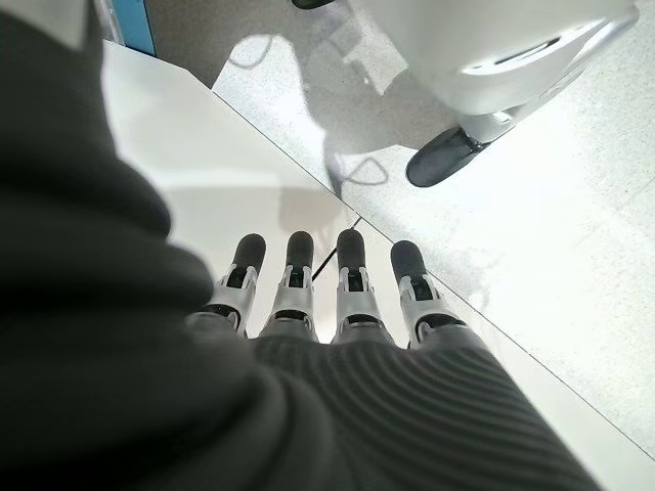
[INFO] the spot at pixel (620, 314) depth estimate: 19.1 in.
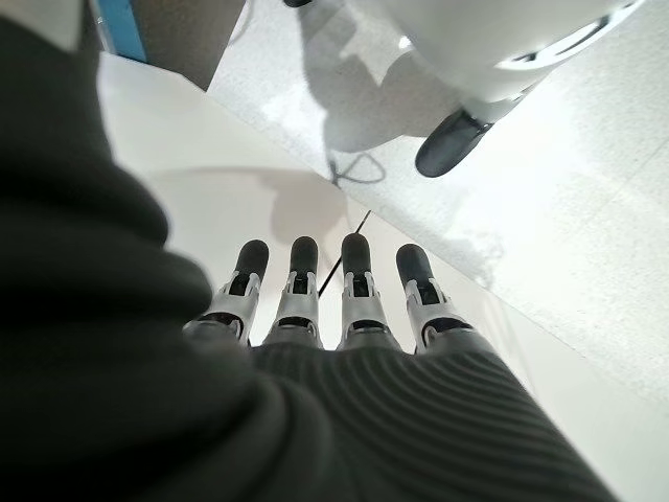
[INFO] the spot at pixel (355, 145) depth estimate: 22.0 in.
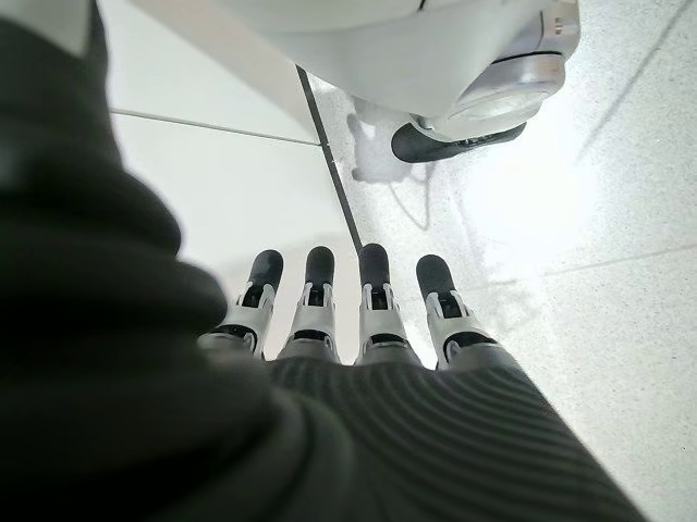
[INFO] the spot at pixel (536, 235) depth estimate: 19.3 in.
